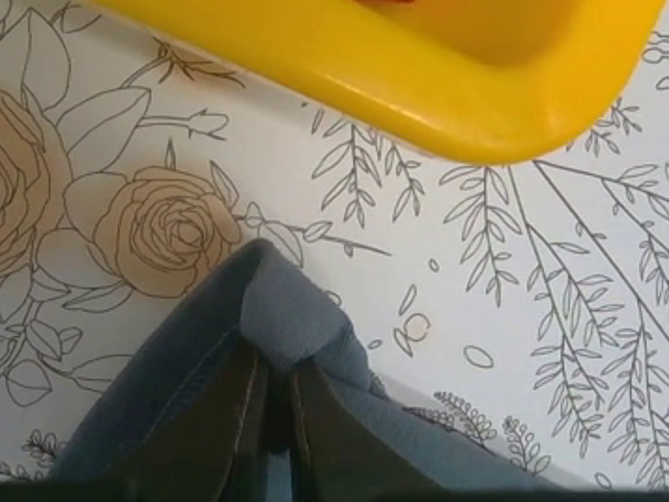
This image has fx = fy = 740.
The surface at <15, 81> and the surface at <647, 32>: which one is nearer to the camera?
Answer:
The surface at <647, 32>.
The surface at <51, 6> and the surface at <421, 111>: which one is nearer to the camera?
Answer:
The surface at <421, 111>.
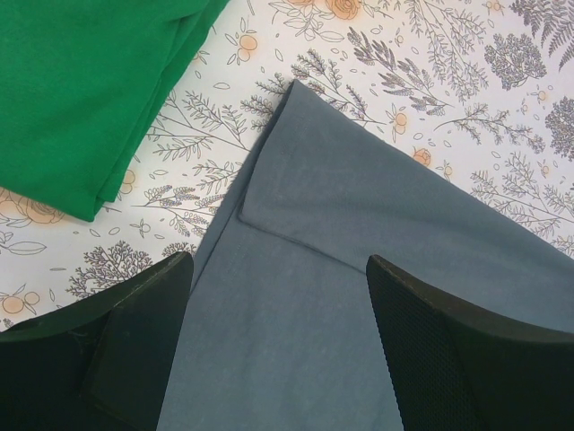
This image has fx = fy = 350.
The surface at <408, 170> and the surface at <176, 197>: which one is nearer to the camera?
Answer:
The surface at <176, 197>.
The surface at <334, 170> and the surface at <139, 409>: which one is nearer to the camera?
Answer:
The surface at <139, 409>.
